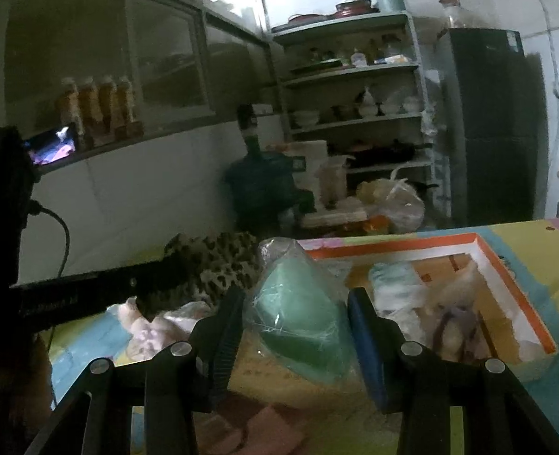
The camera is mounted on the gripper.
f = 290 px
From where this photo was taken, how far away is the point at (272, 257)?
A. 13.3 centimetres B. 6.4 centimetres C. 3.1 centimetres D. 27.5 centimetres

A

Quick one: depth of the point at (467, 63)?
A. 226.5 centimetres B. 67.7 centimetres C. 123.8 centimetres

C

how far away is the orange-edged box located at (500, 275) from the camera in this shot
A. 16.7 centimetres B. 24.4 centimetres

B

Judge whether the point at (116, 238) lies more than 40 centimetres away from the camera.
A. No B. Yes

B

